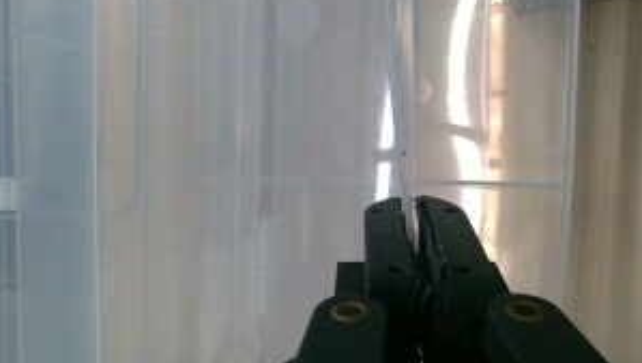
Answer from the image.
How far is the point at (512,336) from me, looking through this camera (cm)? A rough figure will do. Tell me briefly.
The z-distance from the camera to the point at (512,336) is 6 cm.
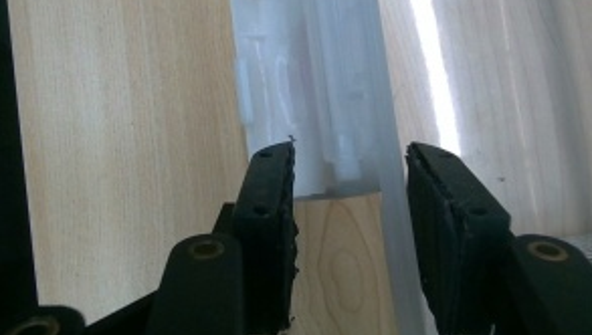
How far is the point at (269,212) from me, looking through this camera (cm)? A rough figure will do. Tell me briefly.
The z-distance from the camera to the point at (269,212) is 7 cm.
